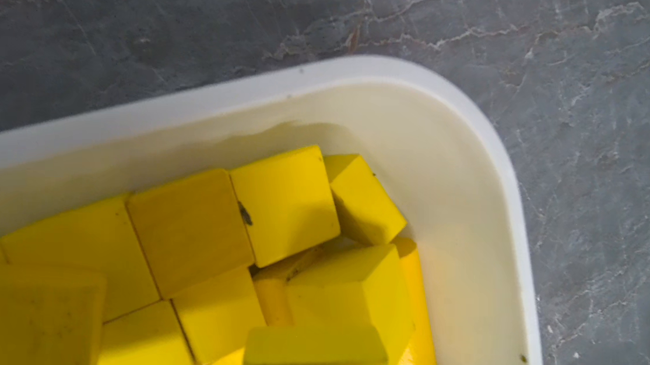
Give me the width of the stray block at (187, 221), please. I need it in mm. 29mm wide.
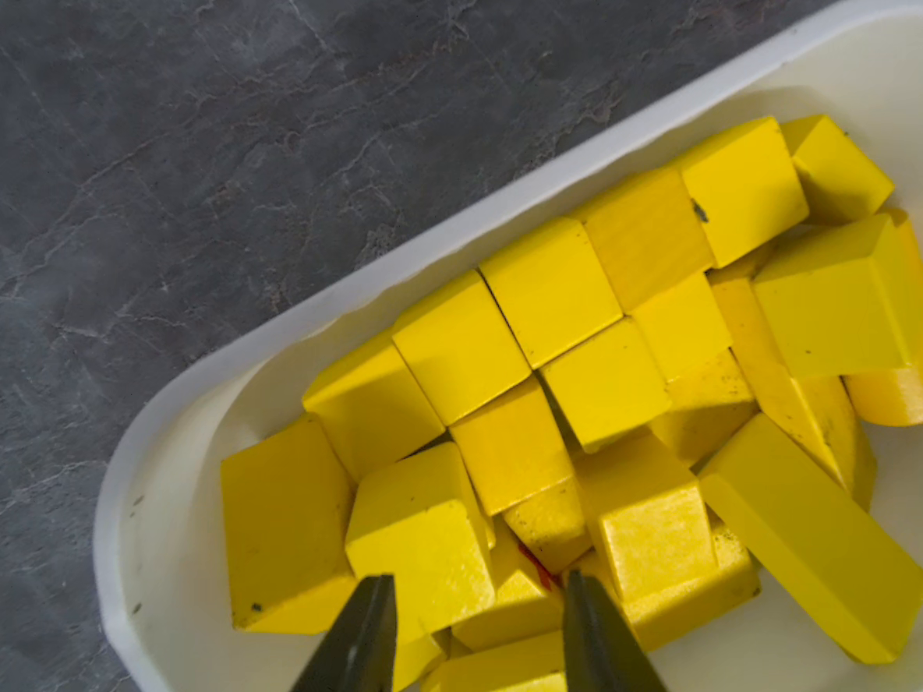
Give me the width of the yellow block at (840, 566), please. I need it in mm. 32mm wide.
